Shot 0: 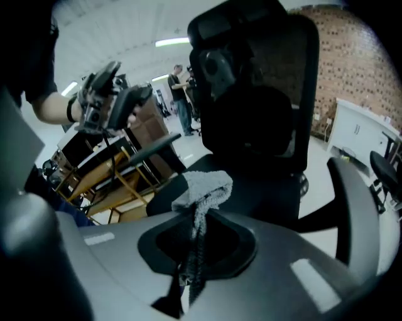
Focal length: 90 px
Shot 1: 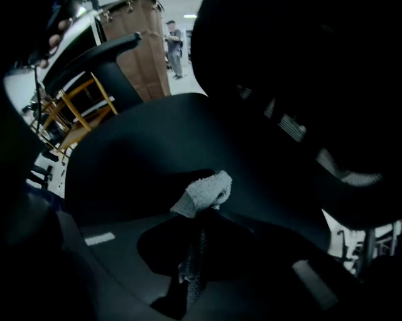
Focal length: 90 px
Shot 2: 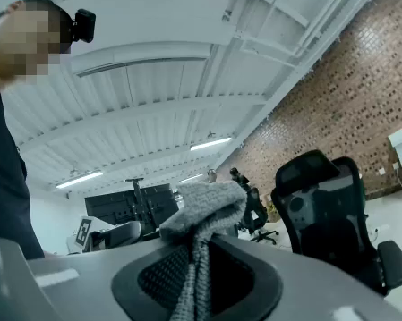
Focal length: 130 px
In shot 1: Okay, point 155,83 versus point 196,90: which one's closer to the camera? Point 155,83
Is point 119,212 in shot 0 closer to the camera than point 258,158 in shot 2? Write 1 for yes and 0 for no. 1
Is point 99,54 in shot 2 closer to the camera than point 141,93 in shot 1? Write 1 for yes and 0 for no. 0
